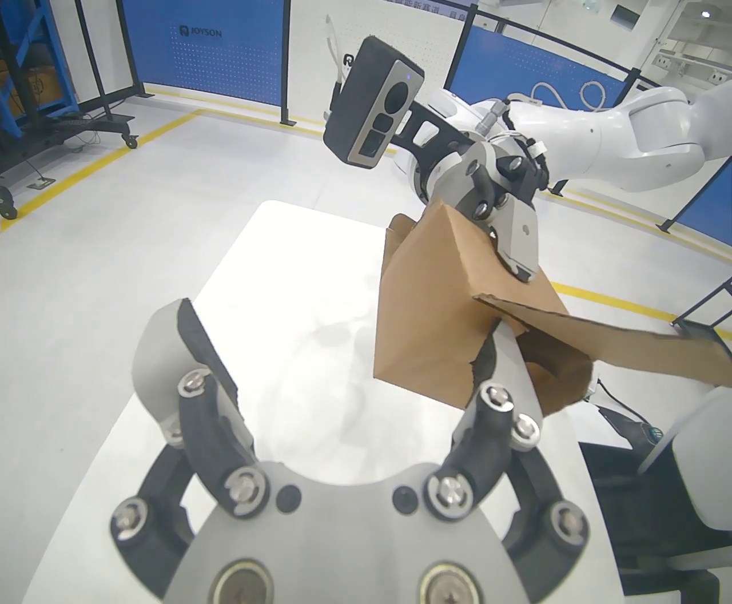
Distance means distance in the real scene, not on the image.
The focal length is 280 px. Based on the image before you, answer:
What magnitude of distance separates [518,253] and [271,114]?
3316mm

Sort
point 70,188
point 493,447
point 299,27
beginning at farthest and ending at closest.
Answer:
point 299,27
point 70,188
point 493,447

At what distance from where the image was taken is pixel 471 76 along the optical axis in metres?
2.23

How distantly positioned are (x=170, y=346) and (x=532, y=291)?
0.523ft

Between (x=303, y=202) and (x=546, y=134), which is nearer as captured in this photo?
(x=546, y=134)

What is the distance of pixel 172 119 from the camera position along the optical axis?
2356 millimetres

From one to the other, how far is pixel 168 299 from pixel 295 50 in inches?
98.65

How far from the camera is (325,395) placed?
0.35 meters

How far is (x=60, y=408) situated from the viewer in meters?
0.78

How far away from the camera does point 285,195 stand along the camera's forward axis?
1.81 m

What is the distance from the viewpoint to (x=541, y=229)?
7.204ft

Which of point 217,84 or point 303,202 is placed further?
point 217,84

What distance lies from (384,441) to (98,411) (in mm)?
960

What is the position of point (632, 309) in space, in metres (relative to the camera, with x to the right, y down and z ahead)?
(1.867, 0.015, 1.691)

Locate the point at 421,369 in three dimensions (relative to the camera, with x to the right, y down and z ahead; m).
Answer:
(0.039, 0.035, 0.150)

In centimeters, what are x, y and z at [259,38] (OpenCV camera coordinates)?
(-78.0, -232.6, 222.5)

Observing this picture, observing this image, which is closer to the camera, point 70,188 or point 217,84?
point 70,188

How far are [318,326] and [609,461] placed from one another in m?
0.81

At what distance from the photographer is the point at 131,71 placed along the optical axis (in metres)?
2.48

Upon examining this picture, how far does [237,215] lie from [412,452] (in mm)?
1599

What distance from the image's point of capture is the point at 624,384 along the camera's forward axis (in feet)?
4.17

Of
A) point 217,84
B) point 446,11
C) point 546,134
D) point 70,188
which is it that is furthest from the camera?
point 217,84

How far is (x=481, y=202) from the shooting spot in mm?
167
